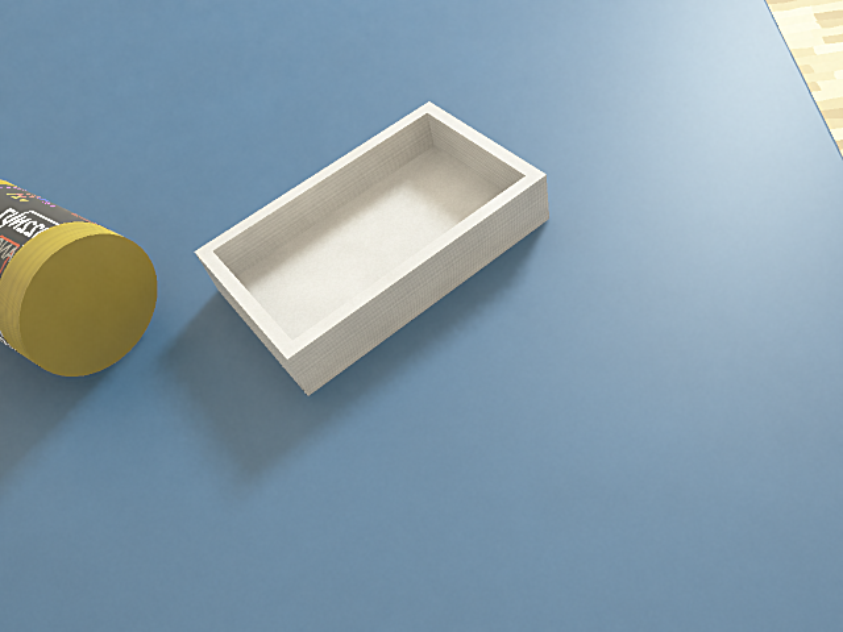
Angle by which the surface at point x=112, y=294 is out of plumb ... 0 degrees
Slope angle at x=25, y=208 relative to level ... 28 degrees
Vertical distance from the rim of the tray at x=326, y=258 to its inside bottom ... 18 mm
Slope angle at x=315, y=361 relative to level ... 90 degrees
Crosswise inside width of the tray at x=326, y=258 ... 62 mm
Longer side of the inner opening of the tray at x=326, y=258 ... 109 mm
